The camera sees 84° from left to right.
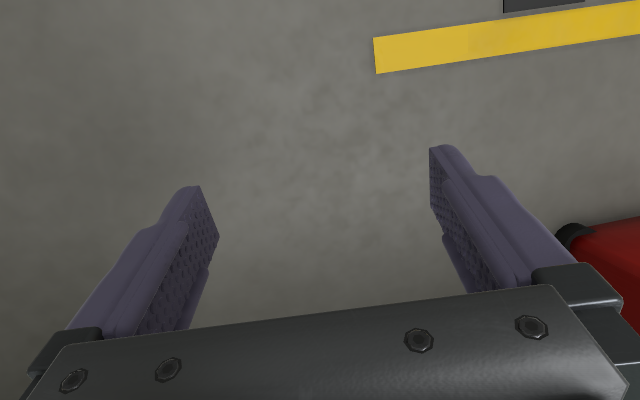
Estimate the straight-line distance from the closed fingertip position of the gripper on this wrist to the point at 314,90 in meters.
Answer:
0.520

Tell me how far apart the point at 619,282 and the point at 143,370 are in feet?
2.810

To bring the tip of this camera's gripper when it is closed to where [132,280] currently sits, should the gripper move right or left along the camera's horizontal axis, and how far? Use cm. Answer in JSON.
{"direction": "left", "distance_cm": 5.2}

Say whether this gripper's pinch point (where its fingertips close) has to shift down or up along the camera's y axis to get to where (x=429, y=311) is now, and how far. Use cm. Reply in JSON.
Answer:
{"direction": "down", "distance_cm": 2.2}

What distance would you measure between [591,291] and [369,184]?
2.086ft

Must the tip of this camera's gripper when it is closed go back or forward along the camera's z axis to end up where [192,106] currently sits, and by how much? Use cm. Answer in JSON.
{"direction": "forward", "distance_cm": 46.1}

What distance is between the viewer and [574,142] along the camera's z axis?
74.1 centimetres

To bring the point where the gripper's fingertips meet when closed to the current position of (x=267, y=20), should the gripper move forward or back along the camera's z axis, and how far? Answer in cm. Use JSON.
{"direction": "forward", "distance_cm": 43.9}

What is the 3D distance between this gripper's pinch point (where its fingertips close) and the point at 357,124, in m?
0.534

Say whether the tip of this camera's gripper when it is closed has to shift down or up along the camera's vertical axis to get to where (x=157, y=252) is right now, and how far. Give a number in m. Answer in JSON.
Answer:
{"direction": "down", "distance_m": 0.019}

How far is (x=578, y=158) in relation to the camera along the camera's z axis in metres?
0.754

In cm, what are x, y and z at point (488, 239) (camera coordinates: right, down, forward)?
(4.3, 1.0, 9.1)

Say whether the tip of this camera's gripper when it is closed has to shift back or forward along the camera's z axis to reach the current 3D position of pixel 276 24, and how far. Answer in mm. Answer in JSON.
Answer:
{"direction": "forward", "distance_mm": 443}

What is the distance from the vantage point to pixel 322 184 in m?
0.688

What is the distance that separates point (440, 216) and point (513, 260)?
0.056m

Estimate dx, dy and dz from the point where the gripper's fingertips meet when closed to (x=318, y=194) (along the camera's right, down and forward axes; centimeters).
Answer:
(-0.2, -0.8, 54.0)

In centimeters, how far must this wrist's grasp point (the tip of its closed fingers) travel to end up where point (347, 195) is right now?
55.2

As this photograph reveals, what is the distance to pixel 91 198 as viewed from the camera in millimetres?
634

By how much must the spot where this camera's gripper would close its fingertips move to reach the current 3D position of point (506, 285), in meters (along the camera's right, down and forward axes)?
(0.043, 0.021, -0.073)

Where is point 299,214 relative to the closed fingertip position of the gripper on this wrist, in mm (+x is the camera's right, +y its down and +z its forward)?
(-39, 31, 546)
